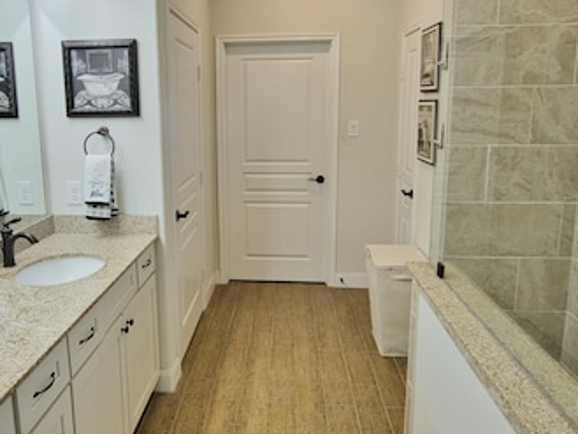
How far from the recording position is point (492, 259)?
2213mm

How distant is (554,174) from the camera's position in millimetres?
2255

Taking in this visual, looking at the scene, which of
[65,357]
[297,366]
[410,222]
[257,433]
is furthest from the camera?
[410,222]

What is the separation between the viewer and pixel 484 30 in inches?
87.5

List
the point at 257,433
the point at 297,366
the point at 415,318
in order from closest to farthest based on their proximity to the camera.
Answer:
the point at 415,318 → the point at 257,433 → the point at 297,366

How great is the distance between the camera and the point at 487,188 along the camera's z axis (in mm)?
2258

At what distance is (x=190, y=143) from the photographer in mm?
2920

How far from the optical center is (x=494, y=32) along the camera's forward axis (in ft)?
7.26

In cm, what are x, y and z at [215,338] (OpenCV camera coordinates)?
(-51, 80, 316)

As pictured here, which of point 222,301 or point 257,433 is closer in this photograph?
point 257,433

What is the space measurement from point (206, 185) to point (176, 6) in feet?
4.51

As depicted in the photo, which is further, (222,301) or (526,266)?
(222,301)

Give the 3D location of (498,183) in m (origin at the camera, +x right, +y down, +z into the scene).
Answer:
(0.93, -0.16, 2.26)

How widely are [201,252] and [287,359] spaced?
3.09 feet

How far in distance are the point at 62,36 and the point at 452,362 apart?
2.17m

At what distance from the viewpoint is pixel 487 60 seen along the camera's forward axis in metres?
2.23

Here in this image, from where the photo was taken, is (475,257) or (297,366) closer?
(475,257)

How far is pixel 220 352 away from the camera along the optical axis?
2999 millimetres

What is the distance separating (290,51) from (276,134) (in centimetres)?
66

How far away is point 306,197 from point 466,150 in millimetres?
1831

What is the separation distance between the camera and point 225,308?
3606 mm

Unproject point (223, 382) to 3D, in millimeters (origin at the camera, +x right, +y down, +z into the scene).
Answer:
(-382, 921, 2703)

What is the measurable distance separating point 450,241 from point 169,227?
1341 millimetres
